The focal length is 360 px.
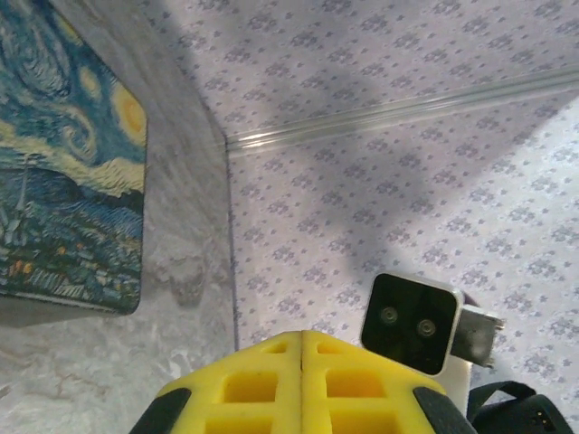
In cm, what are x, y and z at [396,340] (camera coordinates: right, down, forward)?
(5.1, 6.1, 17.5)

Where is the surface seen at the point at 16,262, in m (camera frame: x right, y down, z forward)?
(-0.129, 0.021, 0.163)

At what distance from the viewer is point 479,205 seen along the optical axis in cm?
76.7

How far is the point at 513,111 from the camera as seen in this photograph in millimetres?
815

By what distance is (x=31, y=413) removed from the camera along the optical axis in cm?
24.7

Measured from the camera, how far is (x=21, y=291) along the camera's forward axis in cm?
16.2

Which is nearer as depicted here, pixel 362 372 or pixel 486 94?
pixel 362 372

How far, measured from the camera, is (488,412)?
21.3 cm

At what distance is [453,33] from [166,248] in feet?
2.153

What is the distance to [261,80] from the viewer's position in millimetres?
738

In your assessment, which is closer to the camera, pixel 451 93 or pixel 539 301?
pixel 539 301

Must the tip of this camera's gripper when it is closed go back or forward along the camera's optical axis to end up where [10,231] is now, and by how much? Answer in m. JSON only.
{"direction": "forward", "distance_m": 0.070}

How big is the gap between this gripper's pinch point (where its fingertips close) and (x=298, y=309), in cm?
68.3

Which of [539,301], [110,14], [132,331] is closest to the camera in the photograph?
[132,331]

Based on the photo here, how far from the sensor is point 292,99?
0.806m

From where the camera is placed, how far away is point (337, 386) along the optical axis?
71 mm

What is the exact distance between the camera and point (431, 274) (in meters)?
0.735

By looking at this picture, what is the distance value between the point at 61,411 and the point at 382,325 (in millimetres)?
260

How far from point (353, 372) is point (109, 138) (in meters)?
0.243

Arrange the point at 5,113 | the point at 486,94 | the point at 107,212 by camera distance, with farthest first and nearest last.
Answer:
the point at 486,94 > the point at 107,212 > the point at 5,113

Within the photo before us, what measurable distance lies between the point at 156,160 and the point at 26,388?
0.314m

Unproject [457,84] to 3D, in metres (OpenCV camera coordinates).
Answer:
(0.376, -0.307, 0.811)

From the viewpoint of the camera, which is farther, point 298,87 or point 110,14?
point 298,87

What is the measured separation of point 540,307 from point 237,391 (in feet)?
2.604

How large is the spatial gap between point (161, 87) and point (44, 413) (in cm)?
45.1

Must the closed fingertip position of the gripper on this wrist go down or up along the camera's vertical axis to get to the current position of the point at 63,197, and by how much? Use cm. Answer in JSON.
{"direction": "up", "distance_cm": 4.6}

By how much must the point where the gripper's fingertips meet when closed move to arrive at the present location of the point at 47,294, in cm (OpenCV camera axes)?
(-12.5, 0.4, 8.4)
